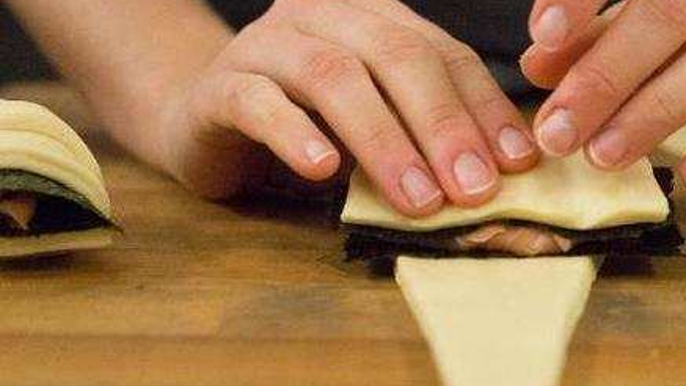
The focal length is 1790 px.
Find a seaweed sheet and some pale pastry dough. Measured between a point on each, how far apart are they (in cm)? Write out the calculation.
Seaweed sheet: pixel (583, 240), depth ≈ 52.3 cm
Pale pastry dough: pixel (532, 200), depth ≈ 52.4 cm
Offset in the image plane ≈ 1.9 cm
Depth offset = 52.4 - 52.3 = 0.1 cm
Straight-line distance = √(offset in the image plane² + depth offset²) = √(1.9² + 0.1²) = 1.9 cm
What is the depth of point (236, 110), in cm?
55.3
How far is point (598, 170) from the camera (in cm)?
53.7
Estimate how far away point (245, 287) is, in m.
0.517
